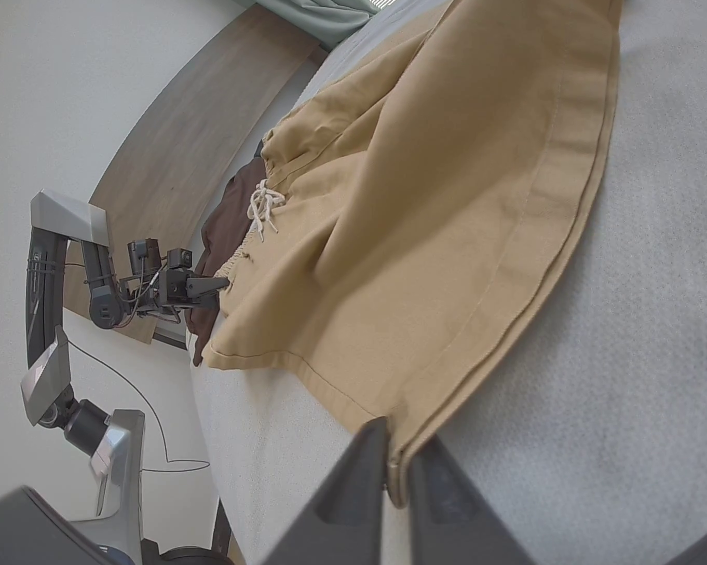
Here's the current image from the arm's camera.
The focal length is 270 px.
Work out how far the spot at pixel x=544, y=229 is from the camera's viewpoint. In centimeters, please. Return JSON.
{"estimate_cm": 7}
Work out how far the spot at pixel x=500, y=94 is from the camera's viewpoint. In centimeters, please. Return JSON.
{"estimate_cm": 8}
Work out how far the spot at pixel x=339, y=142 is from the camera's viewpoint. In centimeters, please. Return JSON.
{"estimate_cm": 23}
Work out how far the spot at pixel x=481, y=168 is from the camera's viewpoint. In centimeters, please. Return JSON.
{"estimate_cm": 9}
